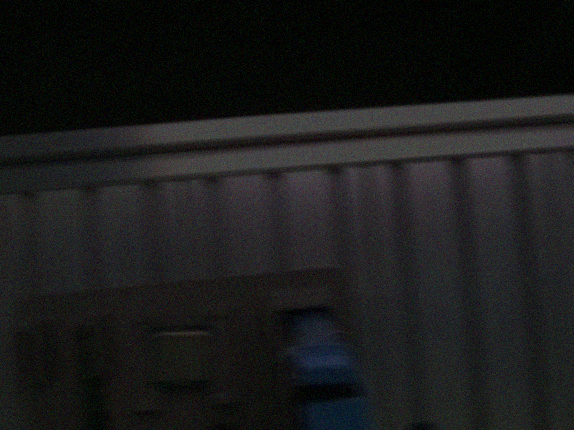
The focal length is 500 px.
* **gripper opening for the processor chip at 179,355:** 3 cm
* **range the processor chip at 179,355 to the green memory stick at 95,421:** 6 cm
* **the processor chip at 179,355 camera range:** 29 cm
